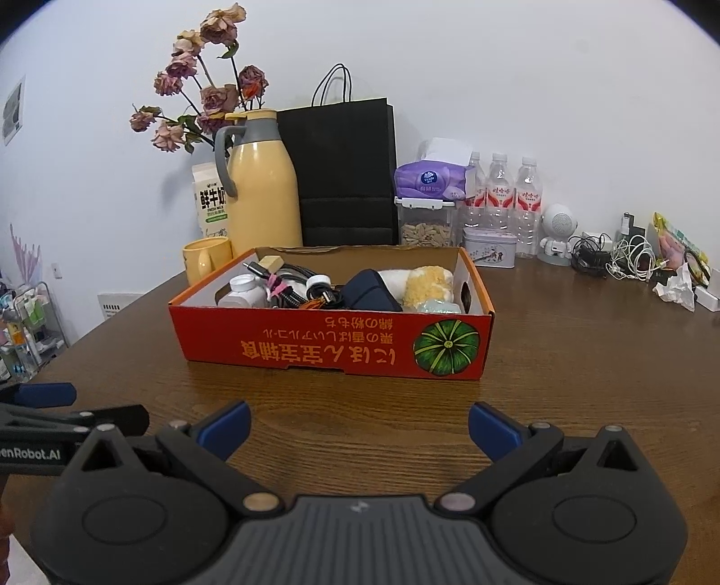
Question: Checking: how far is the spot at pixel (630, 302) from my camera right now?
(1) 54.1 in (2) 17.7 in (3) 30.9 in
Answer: 2

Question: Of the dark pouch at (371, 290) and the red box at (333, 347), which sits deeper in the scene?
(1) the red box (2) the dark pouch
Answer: 2

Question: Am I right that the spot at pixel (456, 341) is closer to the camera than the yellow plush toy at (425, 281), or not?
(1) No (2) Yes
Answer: 2

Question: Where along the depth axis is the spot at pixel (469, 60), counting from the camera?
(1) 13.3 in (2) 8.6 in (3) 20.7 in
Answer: 3

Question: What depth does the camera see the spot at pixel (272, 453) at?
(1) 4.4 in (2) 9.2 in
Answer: 2

